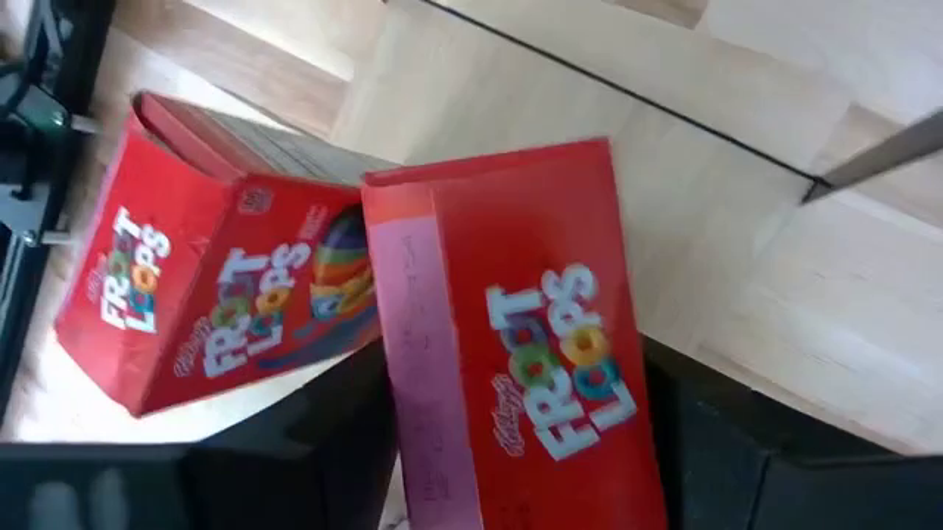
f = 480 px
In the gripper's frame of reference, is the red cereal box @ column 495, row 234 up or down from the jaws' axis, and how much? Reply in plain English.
A correction of 1.4 in up.
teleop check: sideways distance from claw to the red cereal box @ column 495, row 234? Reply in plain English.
Just about 0.3 in to the left.
